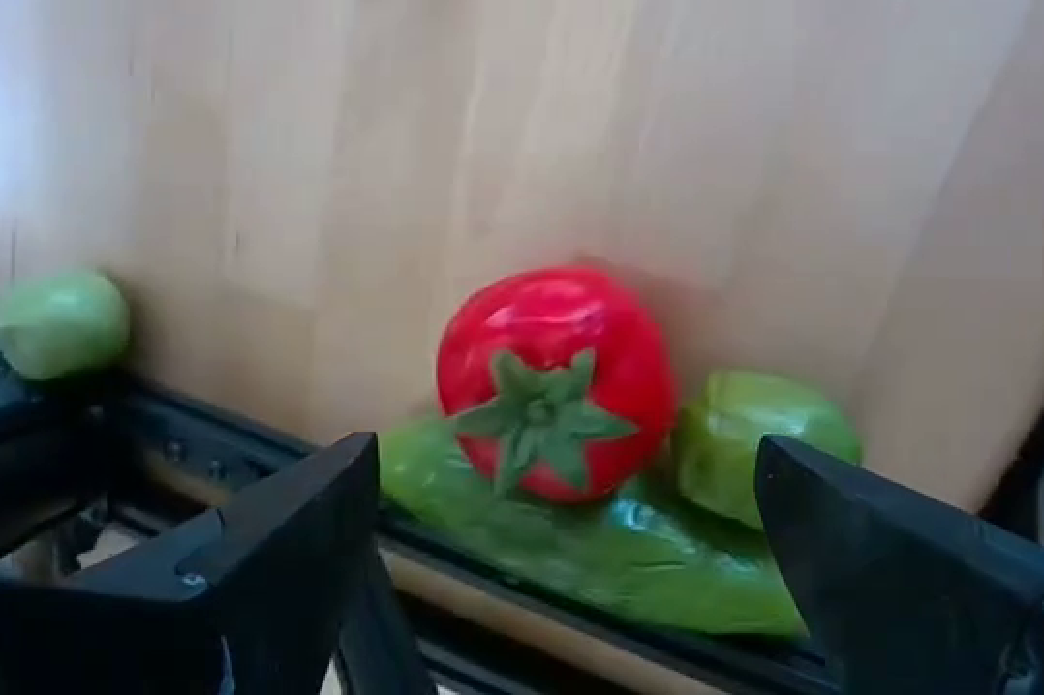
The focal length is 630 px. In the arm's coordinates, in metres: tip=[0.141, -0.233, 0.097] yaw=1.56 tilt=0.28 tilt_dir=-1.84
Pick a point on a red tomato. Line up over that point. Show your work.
Red tomato: pixel (554, 382)
Where the gripper would land: (592, 362)
Error right in the picture ≈ -0.009 m
Error up in the picture ≈ -0.006 m
Picture right, in the arm's axes = (cos(yaw), sin(yaw)) = (cos(1.56), sin(1.56)) = (0.011, 1.000)
Picture up, in the arm's axes = (-sin(yaw), cos(yaw)) = (-1.000, 0.011)
Move = error right × picture right + error up × picture up = -0.009 × (0.011, 1.000) + (-0.006) × (-1.000, 0.011) = (0.006, -0.009) m
Goal = tip + move = (0.141, -0.233) + (0.006, -0.009) = (0.147, -0.242) m
Distance to move = √(0.006² + (-0.009)²) = 0.011 m
Already lined up (within 0.02 m)? 0.011 < 0.02, so yes
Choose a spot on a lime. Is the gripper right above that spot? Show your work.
Lime: pixel (729, 428)
Where the gripper would land: (592, 362)
Error right in the picture ≈ 0.038 m
Error up in the picture ≈ -0.021 m
Picture right, in the arm's axes = (cos(yaw), sin(yaw)) = (cos(1.56), sin(1.56)) = (0.011, 1.000)
Picture up, in the arm's axes = (-sin(yaw), cos(yaw)) = (-1.000, 0.011)
Move = error right × picture right + error up × picture up = 0.038 × (0.011, 1.000) + (-0.021) × (-1.000, 0.011) = (0.021, 0.038) m
Goal = tip + move = (0.141, -0.233) + (0.021, 0.038) = (0.162, -0.195) m
Distance to move = √(0.021² + 0.038²) = 0.043 m
Lined up (within 0.02 m)? 0.043 ≥ 0.02, so no
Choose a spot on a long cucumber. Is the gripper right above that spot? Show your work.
Long cucumber: pixel (591, 544)
Where the gripper would land: (592, 362)
Error right in the picture ≈ 0.001 m
Error up in the picture ≈ -0.063 m
Picture right, in the arm's axes = (cos(yaw), sin(yaw)) = (cos(1.56), sin(1.56)) = (0.011, 1.000)
Picture up, in the arm's axes = (-sin(yaw), cos(yaw)) = (-1.000, 0.011)
Move = error right × picture right + error up × picture up = 0.001 × (0.011, 1.000) + (-0.063) × (-1.000, 0.011) = (0.063, 0.000) m
Goal = tip + move = (0.141, -0.233) + (0.063, 0.000) = (0.204, -0.233) m
Distance to move = √(0.063² + 0.000²) = 0.063 m
Lined up (within 0.02 m)? 0.063 ≥ 0.02, so no
